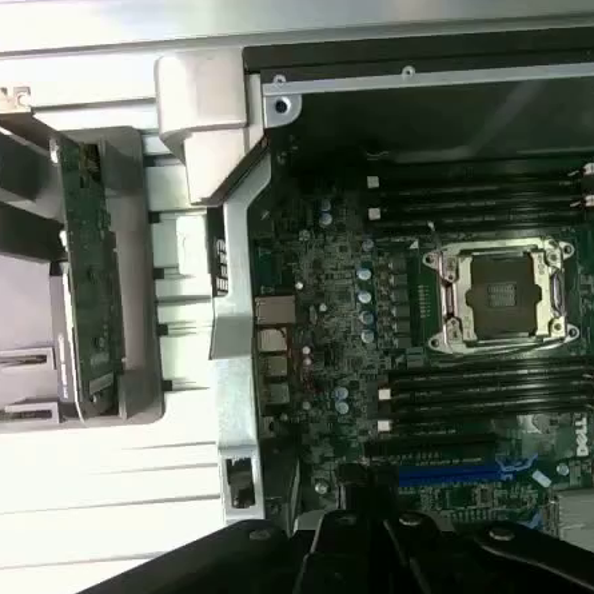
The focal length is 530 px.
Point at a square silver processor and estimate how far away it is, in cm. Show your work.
Pixel: (502, 295)
Edges: (439, 300), (563, 292)
Span in pixels = √((563 - 439)² + (300 - 292)²) = 124 px
Actual span ≈ 8.4 cm
Depth = focal length · actual span / span in pixels = 530 · 8.4 / 124 = 35.9 cm
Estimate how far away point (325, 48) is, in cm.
20.1
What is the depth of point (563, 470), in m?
0.357
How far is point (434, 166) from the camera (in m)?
0.350
